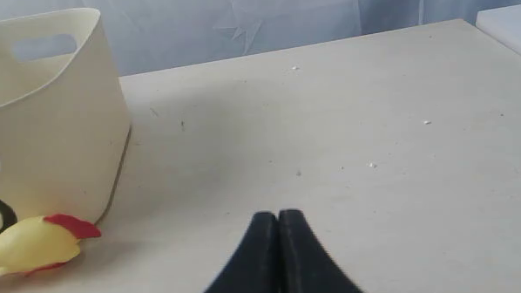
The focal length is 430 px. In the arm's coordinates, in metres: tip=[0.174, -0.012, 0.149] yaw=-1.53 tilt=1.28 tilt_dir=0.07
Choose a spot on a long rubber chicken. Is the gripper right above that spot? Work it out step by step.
Long rubber chicken: at (37, 243)
Going straight down, the gripper lands: below the image
Gap right in the image ≈ -0.198 m
Gap up in the image ≈ 0.142 m
Image right, in the arm's axes = (cos(yaw), sin(yaw)) = (cos(-1.53), sin(-1.53)) = (0.041, -0.999)
Image up, in the arm's axes = (-sin(yaw), cos(yaw)) = (0.999, 0.041)
Move = gap right × image right + gap up × image up = -0.198 × (0.041, -0.999) + 0.142 × (0.999, 0.041) = (0.134, 0.204) m
Goal = tip + move = (0.174, -0.012) + (0.134, 0.204) = (0.308, 0.192) m
Length of the move = √(0.134² + 0.204²) = 0.244 m
Lined up (within 0.02 m)? 0.244 ≥ 0.02, so no
